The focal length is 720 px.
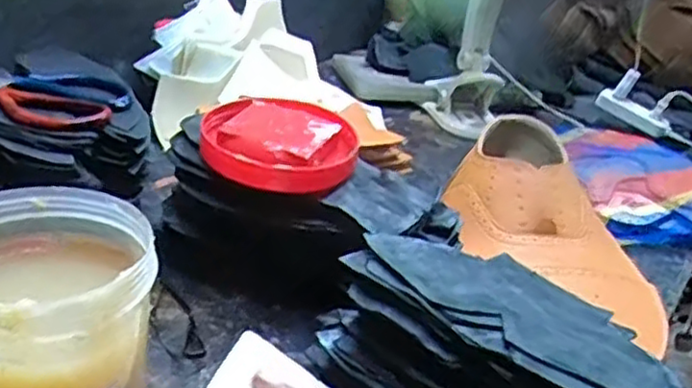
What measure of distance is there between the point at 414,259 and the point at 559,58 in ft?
2.466

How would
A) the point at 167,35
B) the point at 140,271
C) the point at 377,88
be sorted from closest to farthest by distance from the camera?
1. the point at 140,271
2. the point at 167,35
3. the point at 377,88

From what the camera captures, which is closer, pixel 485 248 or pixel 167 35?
pixel 485 248

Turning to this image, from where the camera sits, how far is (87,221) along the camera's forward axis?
43.6 cm

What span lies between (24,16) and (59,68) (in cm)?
11.6

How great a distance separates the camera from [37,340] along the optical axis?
1.140 ft

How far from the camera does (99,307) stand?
0.357 m

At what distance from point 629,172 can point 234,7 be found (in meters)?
0.501

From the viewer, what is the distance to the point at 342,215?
1.709 feet

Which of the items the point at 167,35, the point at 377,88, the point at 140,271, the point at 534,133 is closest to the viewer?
the point at 140,271

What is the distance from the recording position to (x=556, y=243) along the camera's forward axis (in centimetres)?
64.7

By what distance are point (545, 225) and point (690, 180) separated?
0.880ft

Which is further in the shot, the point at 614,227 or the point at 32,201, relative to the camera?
the point at 614,227

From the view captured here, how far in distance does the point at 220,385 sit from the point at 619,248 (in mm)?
413

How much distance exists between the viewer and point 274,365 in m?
0.486

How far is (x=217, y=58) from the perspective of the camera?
0.826 meters

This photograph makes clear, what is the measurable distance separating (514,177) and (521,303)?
0.836ft

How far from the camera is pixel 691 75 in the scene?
3.764 feet

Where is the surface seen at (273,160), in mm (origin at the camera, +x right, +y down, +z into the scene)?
(-53, -24, 525)

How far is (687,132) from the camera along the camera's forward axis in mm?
1019

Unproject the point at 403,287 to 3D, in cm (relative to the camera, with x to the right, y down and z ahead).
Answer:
(3.4, 5.5, 42.8)

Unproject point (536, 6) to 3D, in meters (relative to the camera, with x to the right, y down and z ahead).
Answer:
(0.278, -0.274, 1.058)

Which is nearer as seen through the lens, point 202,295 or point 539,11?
point 202,295
